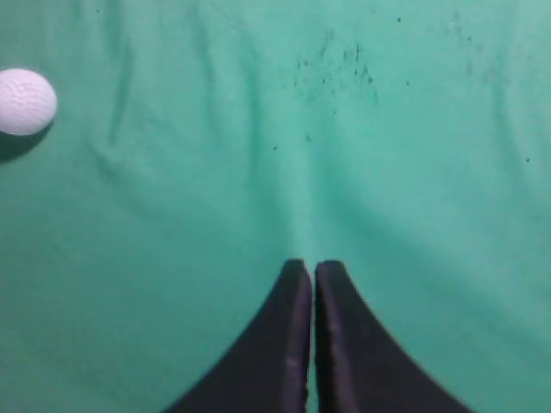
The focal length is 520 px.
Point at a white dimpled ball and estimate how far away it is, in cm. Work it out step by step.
Location: (17, 97)
Edge pixels: (19, 69), (19, 134)
Size in pixels = 134 - 69 = 65 px
Real size ~ 3.9 cm
Distance = focal length * real size / size in pixels = 520 * 3.9 / 65 = 31.2 cm
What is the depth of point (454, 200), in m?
0.28
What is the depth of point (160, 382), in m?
0.27
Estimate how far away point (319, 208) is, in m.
0.29
